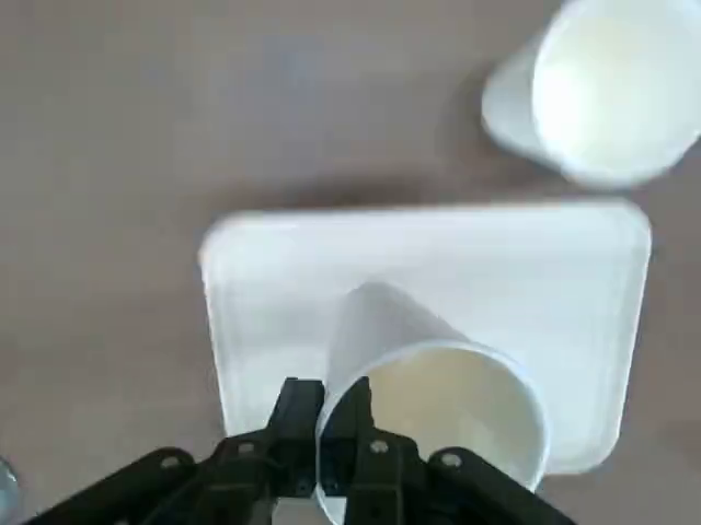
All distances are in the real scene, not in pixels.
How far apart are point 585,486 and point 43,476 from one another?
44.4 cm

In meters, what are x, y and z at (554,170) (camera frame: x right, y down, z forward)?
(0.134, -0.065, 0.280)

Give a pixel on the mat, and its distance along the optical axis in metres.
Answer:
(427, 275), 0.296 metres

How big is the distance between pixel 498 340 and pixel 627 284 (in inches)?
3.89

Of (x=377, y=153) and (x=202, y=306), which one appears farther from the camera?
(x=202, y=306)

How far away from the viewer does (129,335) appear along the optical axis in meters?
0.303

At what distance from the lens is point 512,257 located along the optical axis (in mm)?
295

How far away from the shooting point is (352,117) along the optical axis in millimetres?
268

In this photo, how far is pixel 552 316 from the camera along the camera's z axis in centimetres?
30.8

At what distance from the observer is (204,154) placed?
0.271m

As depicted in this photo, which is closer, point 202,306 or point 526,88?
point 526,88

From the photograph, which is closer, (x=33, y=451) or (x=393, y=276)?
(x=393, y=276)

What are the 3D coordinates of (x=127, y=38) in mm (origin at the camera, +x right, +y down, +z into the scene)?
(-135, -137, 251)

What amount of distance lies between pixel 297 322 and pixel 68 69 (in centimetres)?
21.3

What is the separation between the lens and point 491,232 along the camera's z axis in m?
0.289

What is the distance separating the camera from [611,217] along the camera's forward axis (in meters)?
0.288

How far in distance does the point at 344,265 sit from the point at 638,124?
7.16 inches

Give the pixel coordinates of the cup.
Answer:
(449, 399)

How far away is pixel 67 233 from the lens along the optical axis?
281mm
